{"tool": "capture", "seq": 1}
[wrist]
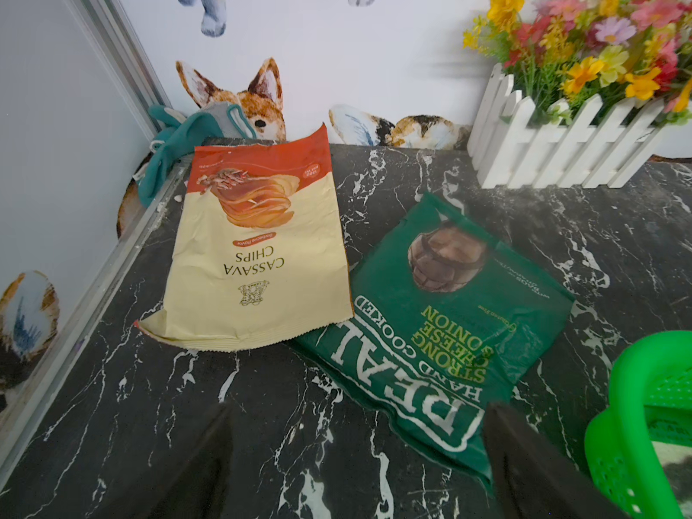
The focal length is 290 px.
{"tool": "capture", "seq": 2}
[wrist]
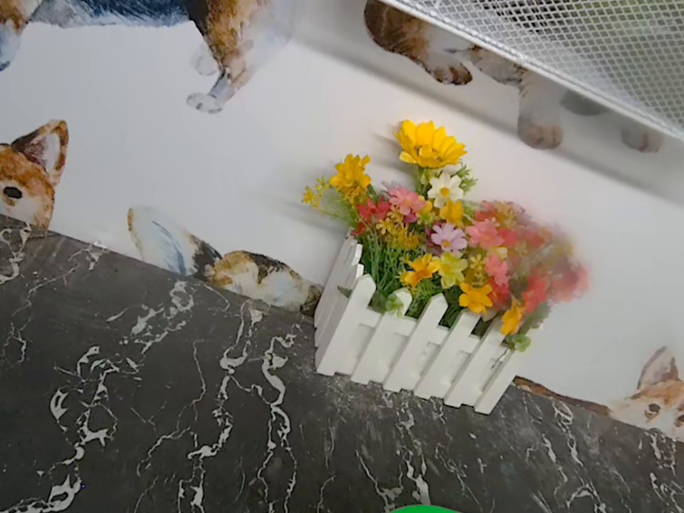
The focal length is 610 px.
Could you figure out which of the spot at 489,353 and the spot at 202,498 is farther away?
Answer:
the spot at 489,353
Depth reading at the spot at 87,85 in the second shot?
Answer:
57.6 cm
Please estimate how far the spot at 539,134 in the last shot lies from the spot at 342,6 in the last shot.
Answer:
21.6 cm
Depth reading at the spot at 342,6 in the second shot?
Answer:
53.4 cm
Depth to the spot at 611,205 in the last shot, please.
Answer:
61.8 cm
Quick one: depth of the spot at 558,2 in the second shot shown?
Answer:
39.8 cm
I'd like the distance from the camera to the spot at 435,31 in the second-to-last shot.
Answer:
34.6 cm
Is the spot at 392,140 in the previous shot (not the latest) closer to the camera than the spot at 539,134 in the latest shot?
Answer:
yes
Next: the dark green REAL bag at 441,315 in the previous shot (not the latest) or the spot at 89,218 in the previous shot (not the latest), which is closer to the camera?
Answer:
the dark green REAL bag at 441,315 in the previous shot (not the latest)
